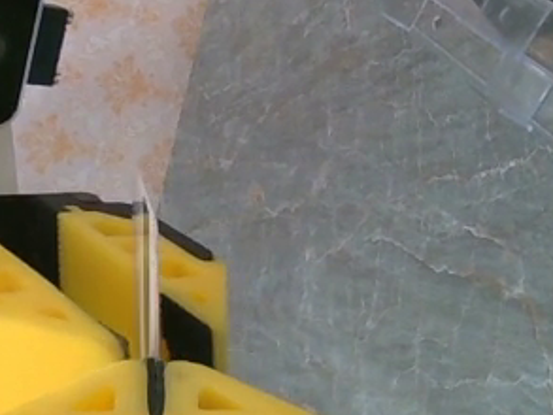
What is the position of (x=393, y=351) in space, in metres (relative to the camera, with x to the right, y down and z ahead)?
(0.055, 0.069, 0.381)

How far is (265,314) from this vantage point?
1.600 ft

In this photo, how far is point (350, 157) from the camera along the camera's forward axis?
16.95 inches

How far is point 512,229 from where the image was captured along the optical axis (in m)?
0.329

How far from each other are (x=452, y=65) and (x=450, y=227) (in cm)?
7.9

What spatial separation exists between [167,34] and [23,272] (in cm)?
61.1

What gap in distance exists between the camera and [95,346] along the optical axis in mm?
113

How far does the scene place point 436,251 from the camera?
36.5 cm

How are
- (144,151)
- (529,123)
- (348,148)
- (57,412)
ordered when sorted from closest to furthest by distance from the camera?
(57,412) < (529,123) < (348,148) < (144,151)

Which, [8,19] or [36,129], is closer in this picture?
[8,19]

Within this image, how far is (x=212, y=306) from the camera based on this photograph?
0.464 feet

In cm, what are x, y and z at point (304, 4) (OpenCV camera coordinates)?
(1.9, -13.8, 49.7)

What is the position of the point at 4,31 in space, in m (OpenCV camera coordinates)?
(-0.068, -0.044, 0.174)

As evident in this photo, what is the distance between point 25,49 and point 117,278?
0.070m

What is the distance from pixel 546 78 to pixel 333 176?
0.150 meters

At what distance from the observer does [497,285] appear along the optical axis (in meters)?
0.332

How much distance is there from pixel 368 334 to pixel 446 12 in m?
0.168

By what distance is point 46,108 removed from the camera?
2.218ft

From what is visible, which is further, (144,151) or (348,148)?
(144,151)

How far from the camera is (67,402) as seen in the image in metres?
0.079

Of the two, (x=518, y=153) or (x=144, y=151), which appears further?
(x=144, y=151)

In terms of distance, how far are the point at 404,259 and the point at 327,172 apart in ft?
0.288

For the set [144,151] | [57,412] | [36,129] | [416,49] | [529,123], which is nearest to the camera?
[57,412]
